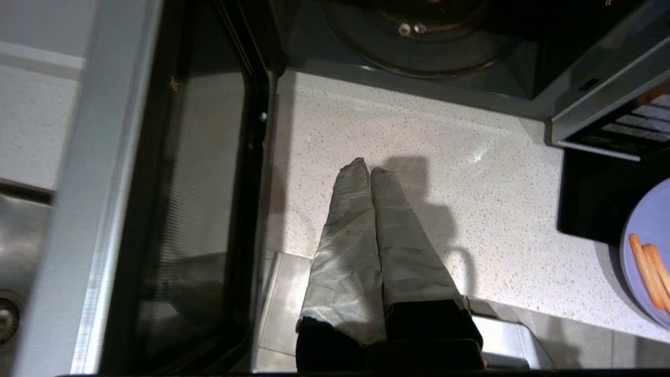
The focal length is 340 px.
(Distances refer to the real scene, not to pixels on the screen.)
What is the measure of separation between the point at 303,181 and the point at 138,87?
27.4cm

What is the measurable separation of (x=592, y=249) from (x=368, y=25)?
0.390 m

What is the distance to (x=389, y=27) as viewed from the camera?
420mm

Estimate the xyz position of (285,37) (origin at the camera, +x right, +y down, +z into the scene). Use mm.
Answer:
(-61, -187, 421)

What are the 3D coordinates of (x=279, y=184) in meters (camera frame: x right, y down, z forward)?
(-0.072, -0.007, 0.441)

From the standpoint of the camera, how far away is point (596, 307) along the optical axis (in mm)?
405

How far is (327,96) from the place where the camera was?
0.465 metres

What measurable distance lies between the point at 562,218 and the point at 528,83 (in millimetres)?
172

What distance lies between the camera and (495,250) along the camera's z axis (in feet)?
1.389

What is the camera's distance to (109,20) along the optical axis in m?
0.183

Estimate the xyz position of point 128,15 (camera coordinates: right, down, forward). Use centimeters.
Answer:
(-11.0, -9.3, 18.2)

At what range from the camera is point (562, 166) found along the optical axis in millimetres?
441

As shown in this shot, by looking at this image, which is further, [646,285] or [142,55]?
[646,285]

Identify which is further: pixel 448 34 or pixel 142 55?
pixel 448 34

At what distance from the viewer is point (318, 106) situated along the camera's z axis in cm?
46.2

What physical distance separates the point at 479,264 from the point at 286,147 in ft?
0.934

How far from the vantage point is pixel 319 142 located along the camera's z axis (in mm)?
451

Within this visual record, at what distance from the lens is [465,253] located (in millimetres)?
423

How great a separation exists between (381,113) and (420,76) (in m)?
0.070

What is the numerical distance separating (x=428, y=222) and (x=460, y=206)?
47 millimetres
